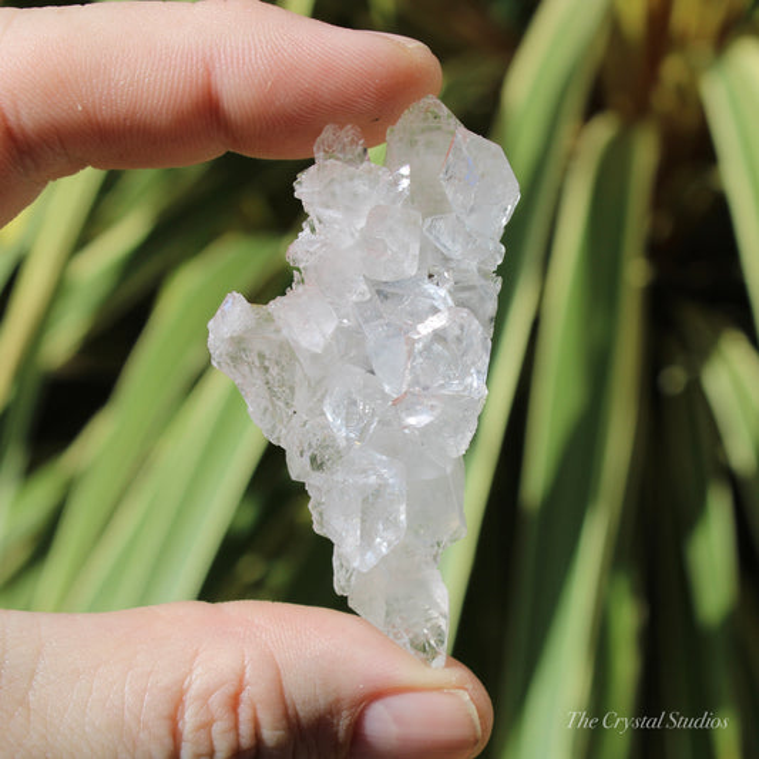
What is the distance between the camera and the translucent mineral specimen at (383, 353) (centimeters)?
Around 15 centimeters.

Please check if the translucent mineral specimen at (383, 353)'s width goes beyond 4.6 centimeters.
No.

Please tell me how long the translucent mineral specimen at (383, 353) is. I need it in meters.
Around 0.06 meters.

